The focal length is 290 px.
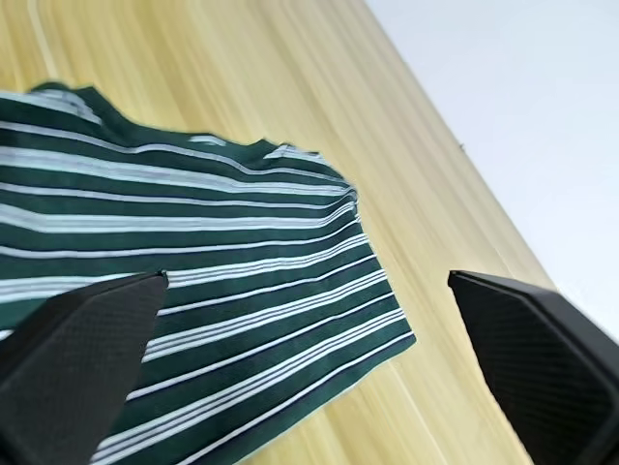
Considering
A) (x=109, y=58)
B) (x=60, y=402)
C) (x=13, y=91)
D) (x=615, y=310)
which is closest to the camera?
(x=60, y=402)

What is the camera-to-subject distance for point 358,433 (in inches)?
7.79

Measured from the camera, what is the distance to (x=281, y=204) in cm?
26.2

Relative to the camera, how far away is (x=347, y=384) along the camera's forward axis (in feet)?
0.70

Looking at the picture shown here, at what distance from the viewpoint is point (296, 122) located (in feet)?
1.11

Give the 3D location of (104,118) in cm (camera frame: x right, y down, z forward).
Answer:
(-13.4, -8.5, 19.2)

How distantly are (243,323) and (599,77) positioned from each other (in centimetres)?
83.0

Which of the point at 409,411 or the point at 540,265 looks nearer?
the point at 409,411

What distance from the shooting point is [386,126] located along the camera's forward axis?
502mm

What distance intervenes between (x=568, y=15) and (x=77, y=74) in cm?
86.0

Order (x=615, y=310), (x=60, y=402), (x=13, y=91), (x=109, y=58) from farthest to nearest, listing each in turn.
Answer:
1. (x=615, y=310)
2. (x=109, y=58)
3. (x=13, y=91)
4. (x=60, y=402)

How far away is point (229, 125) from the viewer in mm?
267

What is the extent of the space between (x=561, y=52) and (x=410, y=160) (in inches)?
17.91

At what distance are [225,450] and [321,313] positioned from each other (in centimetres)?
11.0

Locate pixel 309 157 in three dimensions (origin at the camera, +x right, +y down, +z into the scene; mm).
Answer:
(0, -99, 317)

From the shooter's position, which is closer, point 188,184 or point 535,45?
point 188,184

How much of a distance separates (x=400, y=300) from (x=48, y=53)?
1.120 feet

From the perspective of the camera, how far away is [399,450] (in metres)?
0.21

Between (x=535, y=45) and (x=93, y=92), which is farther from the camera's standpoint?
(x=535, y=45)

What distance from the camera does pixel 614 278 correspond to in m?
0.60

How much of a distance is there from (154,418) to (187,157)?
167 millimetres

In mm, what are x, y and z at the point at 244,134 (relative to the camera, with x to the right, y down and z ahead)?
(-61, -107, 274)

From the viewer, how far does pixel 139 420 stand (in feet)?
0.46
